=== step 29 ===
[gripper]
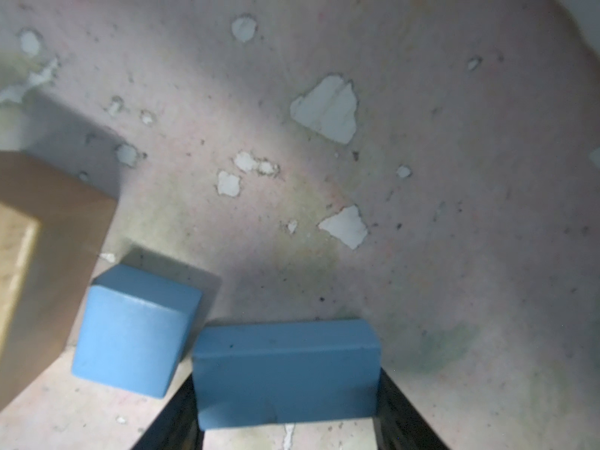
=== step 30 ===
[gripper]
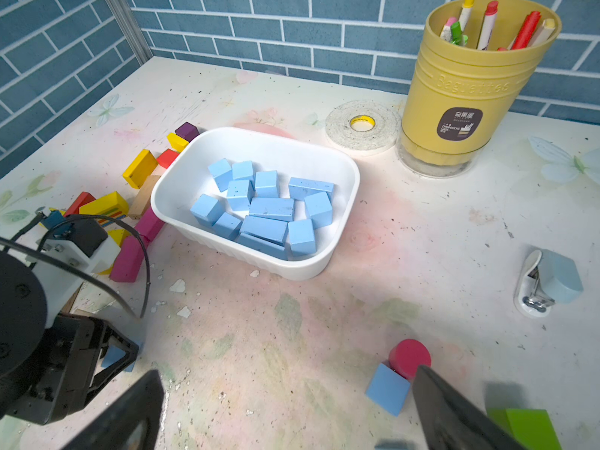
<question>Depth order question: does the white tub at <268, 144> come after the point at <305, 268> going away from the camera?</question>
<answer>yep</answer>
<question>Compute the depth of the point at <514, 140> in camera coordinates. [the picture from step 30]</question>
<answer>approx. 0.414 metres</answer>
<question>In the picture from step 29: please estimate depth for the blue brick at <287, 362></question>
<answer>approx. 0.079 metres</answer>
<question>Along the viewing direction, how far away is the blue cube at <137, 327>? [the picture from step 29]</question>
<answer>approx. 0.071 metres</answer>
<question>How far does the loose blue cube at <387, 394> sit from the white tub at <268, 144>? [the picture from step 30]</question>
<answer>approx. 0.313 metres</answer>
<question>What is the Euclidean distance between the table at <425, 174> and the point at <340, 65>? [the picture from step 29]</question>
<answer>approx. 0.043 metres</answer>
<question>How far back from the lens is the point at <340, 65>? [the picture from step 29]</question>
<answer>approx. 0.079 metres</answer>
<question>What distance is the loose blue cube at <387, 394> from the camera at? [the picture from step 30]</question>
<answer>approx. 0.233 metres</answer>
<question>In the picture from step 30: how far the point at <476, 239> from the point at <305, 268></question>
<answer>approx. 0.225 metres</answer>
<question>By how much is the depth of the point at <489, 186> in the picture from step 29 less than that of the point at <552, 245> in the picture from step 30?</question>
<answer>0.227 metres</answer>
